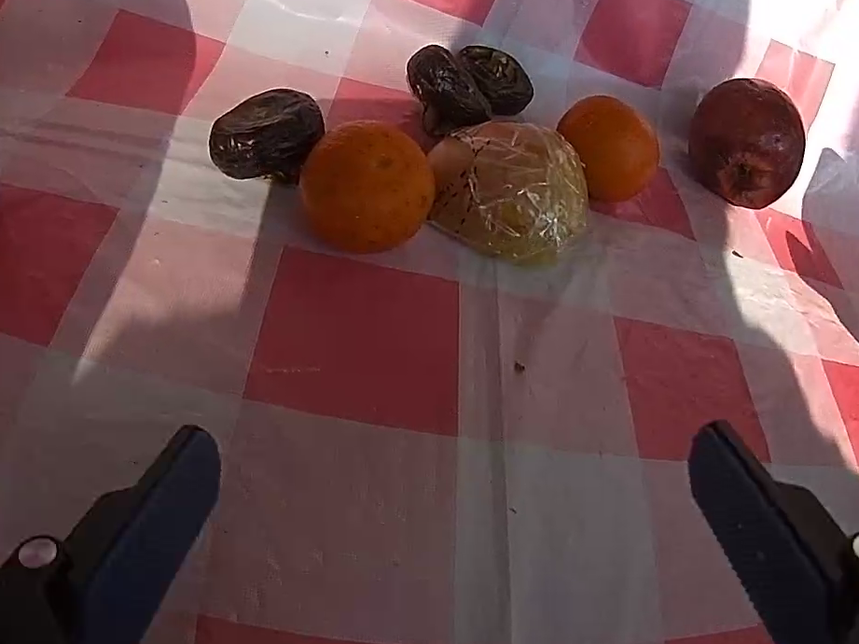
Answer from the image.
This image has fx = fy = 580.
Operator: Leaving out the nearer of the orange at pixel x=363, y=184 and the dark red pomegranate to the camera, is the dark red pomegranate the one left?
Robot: yes
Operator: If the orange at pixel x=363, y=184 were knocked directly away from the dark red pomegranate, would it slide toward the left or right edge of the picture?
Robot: left
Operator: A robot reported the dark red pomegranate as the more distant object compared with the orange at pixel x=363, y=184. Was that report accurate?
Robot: yes
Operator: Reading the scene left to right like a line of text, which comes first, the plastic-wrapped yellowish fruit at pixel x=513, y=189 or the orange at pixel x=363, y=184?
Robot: the orange
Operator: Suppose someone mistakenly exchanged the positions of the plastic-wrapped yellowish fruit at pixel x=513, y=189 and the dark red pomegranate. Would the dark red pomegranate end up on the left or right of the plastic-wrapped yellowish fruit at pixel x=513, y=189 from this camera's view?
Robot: left
